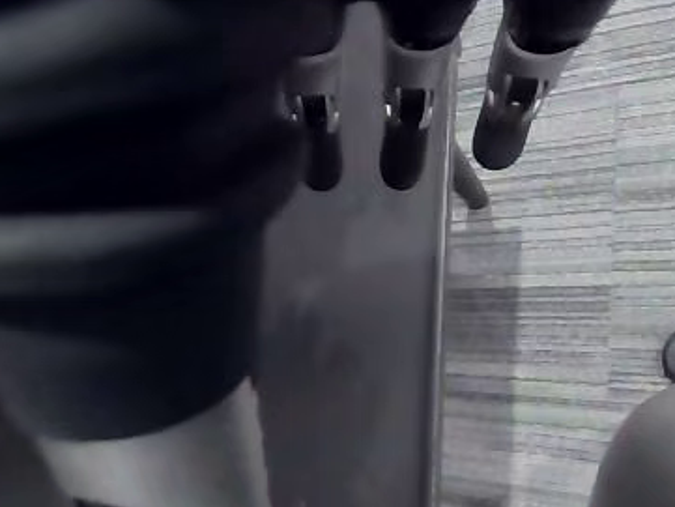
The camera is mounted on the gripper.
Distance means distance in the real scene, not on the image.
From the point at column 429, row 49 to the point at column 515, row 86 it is 0.027 m.
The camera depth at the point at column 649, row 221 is 0.569 m.
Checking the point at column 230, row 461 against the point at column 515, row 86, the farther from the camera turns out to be the point at column 515, row 86.
